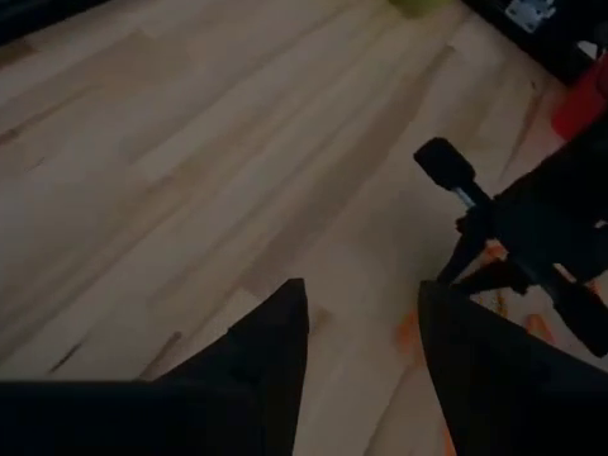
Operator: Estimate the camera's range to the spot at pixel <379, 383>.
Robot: 11.4 inches
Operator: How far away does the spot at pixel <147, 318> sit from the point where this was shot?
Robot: 10.4 inches
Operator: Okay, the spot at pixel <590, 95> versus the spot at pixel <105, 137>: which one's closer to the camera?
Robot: The spot at pixel <105, 137>
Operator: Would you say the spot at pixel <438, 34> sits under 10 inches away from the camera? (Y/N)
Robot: N
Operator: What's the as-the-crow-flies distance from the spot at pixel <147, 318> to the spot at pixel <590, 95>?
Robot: 20.8 inches
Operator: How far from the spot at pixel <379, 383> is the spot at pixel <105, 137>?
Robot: 10.5 inches
